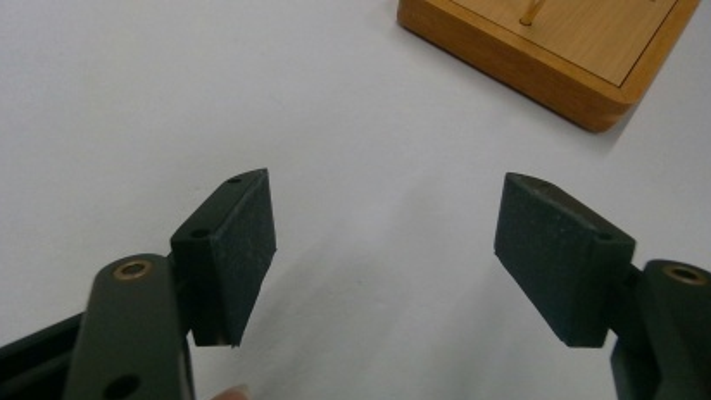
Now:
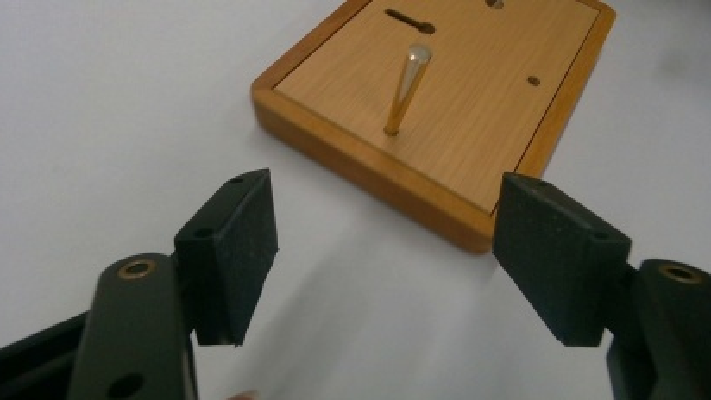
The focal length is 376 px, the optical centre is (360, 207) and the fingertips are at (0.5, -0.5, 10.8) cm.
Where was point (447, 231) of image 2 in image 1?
[573, 107]
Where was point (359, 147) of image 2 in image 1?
[500, 31]
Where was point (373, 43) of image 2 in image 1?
out of view
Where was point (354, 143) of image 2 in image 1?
[495, 28]
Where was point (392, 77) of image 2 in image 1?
out of view
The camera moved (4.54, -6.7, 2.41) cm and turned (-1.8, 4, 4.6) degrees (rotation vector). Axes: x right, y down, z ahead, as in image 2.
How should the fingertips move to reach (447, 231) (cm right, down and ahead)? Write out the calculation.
Match in image 1: (573, 107)
Lens distortion: small
Corrected for the turn = (573, 107) rotated by (1.8, -4, -4.6) degrees = (533, 83)
Shift in y = 83 - 231 = -148 px
Pixels from centre = 83 - 207 = -124 px
Depth = (focal length * move down - pixels from centre * move ahead) / shift = (376 * (-6.7) - (-124) * 2.41) / (-148) = (-2519.2 - (-298.84)) / (-148) = -2220.36 / (-148) = 15.0 cm
Right of the camera = (x - centre x) * depth / focal length = (447 - 360) * 15.0 / 376 = 3.5 cm
Down from the camera = (y - centre y) * depth / focal length = (231 - 207) * 15.0 / 376 = 1.0 cm
From the fingertips = (right, down, depth) - fingertips = (3.5, 1.0, 15.0) - (0.5, -0.5, 10.8) = (3.0, 1.5, 4.2) cm
Is that point where the fingertips would close? no
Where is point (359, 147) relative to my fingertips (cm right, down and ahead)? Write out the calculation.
Match in image 1: (500, 31)
Lens distortion: small
Corrected for the turn = (500, 31) rotated by (1.8, -4, -4.6) degrees = (458, 11)
Shift in y = 11 - 147 = -136 px
Pixels from centre = 11 - 207 = -196 px
Depth = (focal length * move down - pixels from centre * move ahead) / shift = (376 * (-6.7) - (-196) * 2.41) / (-136) = (-2519.2 - (-472.36)) / (-136) = -2046.84 / (-136) = 15.1 cm
Right of the camera = (x - centre x) * depth / focal length = (359 - 360) * 15.1 / 376 = 0.0 cm
Down from the camera = (y - centre y) * depth / focal length = (147 - 207) * 15.1 / 376 = -2.4 cm
From the fingertips = (right, down, depth) - fingertips = (0.0, -2.4, 15.1) - (0.5, -0.5, 10.8) = (-0.5, -1.9, 4.3) cm
Is that point where the fingertips would close? no
